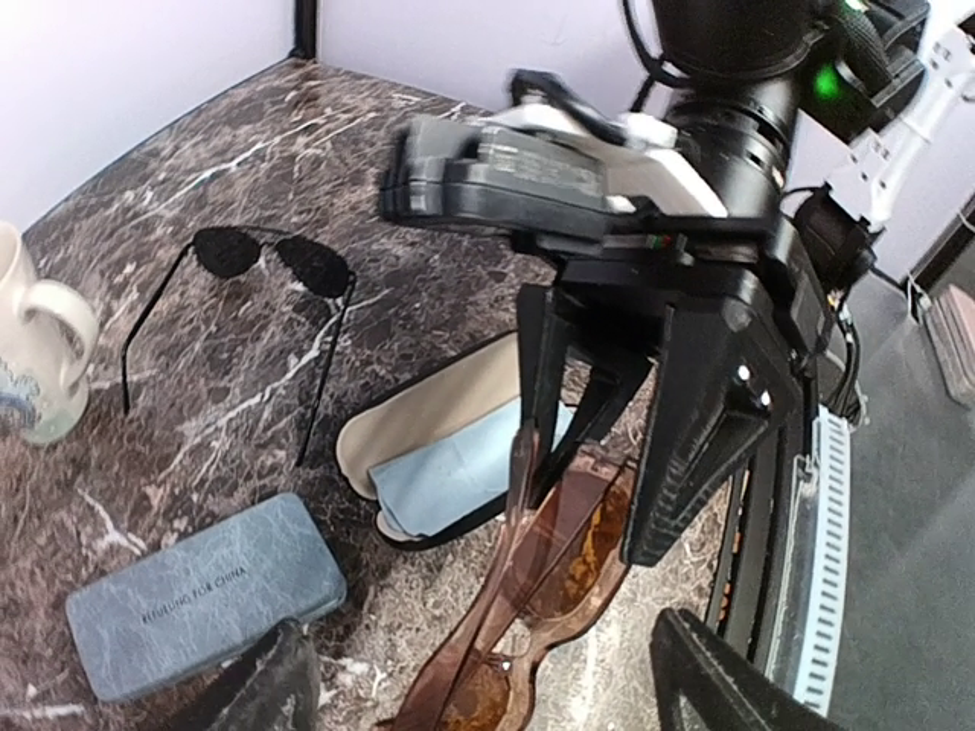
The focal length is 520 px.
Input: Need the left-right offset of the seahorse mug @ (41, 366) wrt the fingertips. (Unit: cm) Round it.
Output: Left: 27 centimeters.
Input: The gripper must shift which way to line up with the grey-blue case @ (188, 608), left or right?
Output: Left.
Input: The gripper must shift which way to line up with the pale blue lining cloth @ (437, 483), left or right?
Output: Left.
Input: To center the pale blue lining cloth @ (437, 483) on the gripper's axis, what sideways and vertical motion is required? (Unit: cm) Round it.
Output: Left: 3 centimeters, down: 10 centimeters.
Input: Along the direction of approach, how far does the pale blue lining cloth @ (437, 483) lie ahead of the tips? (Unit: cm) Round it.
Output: 20 centimeters.
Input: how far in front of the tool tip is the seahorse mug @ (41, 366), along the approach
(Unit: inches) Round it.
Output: 6 inches.
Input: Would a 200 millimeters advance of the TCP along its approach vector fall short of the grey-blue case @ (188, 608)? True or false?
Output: False.
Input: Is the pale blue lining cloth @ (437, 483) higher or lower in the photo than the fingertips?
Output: Higher.
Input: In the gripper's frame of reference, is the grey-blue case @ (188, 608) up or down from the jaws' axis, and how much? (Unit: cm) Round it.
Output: Down: 12 centimeters.
